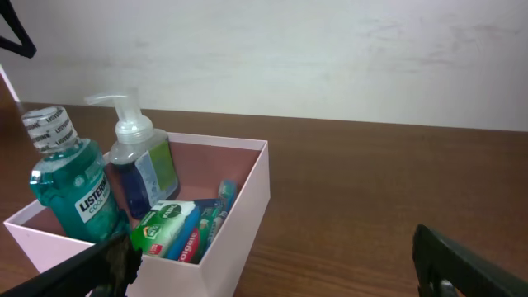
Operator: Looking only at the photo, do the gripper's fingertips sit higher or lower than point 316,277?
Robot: Higher.
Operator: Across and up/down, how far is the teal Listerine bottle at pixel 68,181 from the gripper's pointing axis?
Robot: Left by 17.1 centimeters, down by 5.4 centimeters.
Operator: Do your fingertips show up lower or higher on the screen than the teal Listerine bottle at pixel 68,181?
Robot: Lower.
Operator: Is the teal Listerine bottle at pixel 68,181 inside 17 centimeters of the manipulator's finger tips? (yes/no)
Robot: No.
